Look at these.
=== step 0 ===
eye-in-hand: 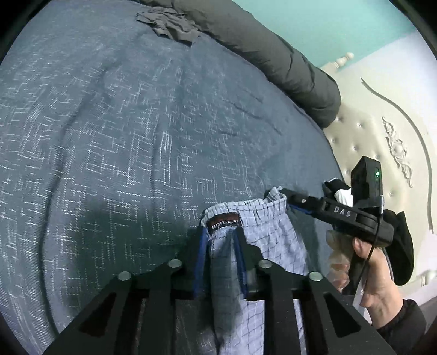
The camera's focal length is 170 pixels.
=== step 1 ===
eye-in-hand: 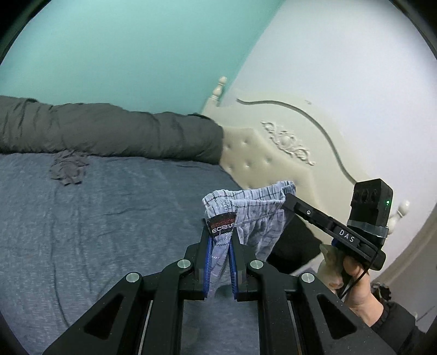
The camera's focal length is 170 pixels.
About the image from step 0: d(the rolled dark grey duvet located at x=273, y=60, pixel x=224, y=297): 69.9 cm
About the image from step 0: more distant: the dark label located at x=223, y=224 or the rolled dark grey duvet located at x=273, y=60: the rolled dark grey duvet
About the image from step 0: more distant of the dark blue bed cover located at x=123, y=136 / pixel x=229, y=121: pixel x=229, y=121
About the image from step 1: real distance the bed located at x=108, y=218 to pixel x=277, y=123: 87.1 cm
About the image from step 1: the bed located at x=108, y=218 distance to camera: 48.1 cm
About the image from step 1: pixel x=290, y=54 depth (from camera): 76.1 cm
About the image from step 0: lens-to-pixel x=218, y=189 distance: 17.7 cm
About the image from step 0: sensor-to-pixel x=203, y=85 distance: 23.8 cm
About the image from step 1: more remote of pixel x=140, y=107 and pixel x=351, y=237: pixel x=140, y=107
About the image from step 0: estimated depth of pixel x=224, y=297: 11.3 cm
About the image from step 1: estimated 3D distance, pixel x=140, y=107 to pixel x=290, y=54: 103.4 cm
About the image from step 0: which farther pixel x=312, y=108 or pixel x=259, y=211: pixel x=312, y=108
